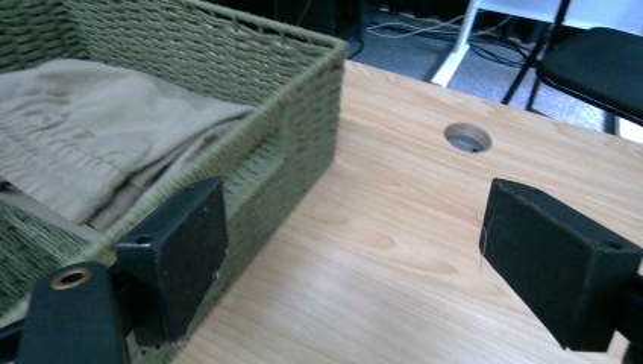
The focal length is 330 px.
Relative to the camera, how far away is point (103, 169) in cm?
24.7

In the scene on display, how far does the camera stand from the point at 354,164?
325 millimetres

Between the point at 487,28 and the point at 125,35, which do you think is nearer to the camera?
the point at 125,35

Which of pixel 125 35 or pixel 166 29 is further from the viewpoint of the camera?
pixel 125 35

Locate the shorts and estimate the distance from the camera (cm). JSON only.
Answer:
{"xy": [82, 143], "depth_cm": 28.3}

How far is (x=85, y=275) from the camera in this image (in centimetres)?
6.0

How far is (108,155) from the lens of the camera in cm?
26.1

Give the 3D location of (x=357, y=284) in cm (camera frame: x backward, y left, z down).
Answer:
(-24.2, -2.6, 7.5)

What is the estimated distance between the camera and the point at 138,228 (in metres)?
0.068

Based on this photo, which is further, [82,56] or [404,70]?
[404,70]

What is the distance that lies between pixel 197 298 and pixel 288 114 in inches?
5.93

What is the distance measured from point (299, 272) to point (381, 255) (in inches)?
2.56

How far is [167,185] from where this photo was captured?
0.143m

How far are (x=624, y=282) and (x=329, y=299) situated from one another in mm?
191

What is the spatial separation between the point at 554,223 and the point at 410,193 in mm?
234

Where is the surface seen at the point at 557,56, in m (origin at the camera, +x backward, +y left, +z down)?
(-0.832, -0.601, -0.317)

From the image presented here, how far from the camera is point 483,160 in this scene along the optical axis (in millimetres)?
333

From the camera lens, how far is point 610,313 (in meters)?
0.064
